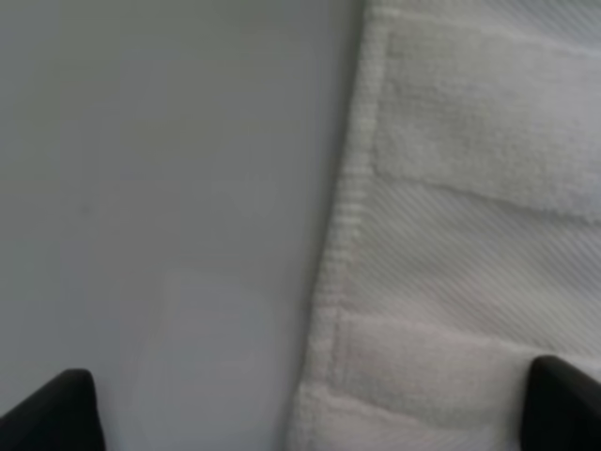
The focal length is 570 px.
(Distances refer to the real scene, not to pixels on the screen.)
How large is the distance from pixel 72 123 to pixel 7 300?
43mm

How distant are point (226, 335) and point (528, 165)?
69mm

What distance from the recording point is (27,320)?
0.413 feet

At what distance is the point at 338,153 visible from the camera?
11.0 cm

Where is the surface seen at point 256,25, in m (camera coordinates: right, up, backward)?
(-0.008, 0.037, -0.105)

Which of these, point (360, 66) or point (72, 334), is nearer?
point (360, 66)

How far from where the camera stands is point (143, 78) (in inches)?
4.30

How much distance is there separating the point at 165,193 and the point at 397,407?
6.5cm

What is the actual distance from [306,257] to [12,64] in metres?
0.067

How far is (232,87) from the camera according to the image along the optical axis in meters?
0.108

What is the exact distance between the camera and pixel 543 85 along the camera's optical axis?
101mm

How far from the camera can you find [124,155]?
11.3 cm

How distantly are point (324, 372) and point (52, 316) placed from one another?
60 mm

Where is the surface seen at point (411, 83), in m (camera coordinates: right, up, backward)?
(0.020, 0.026, -0.104)

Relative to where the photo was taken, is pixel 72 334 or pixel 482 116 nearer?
pixel 482 116

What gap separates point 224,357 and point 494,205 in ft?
0.211

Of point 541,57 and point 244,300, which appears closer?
point 541,57

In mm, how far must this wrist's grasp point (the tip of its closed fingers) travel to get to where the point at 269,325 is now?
13

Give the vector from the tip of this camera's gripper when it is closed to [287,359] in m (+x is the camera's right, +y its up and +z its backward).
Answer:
(-0.006, 0.001, -0.003)

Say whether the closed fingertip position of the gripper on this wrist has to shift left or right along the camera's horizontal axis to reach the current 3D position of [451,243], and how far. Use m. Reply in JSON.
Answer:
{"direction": "right", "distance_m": 0.026}

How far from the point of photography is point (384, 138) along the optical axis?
0.106 m

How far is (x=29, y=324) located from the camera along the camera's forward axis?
0.126 metres

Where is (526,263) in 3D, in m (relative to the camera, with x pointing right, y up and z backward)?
(0.043, -0.007, -0.111)

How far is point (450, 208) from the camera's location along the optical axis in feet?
0.359
